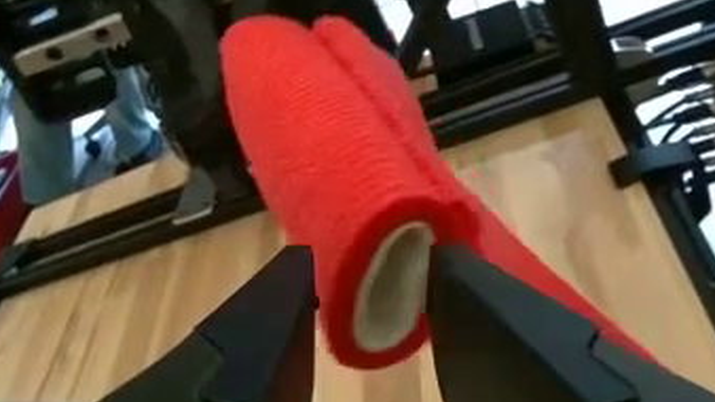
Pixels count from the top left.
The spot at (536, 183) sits 588 mm from the camera.
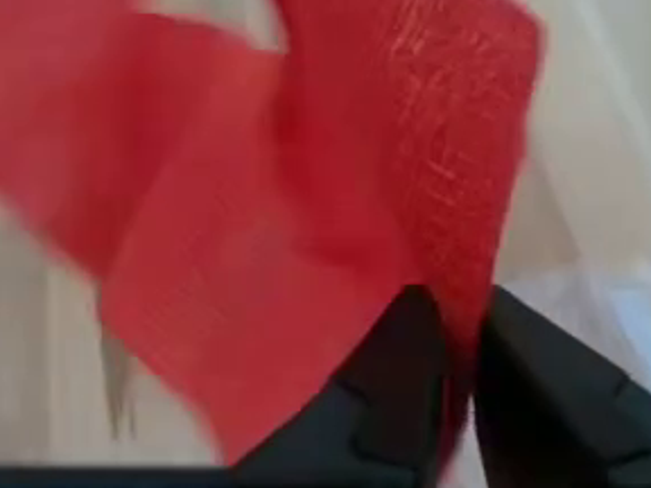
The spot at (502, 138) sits 101 mm from the camera.
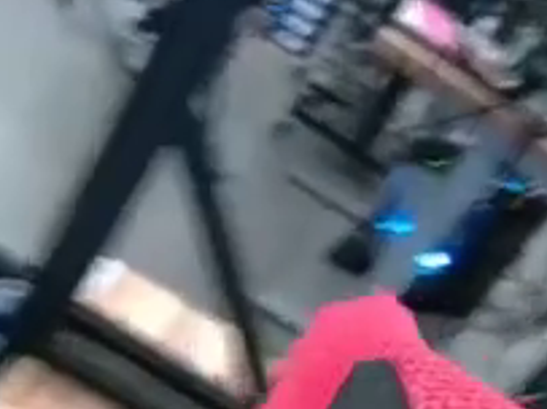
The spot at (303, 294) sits 2479 mm from the camera.
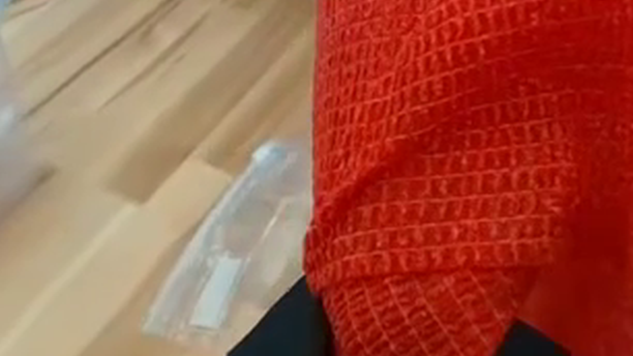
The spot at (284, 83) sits 530 mm from the camera.
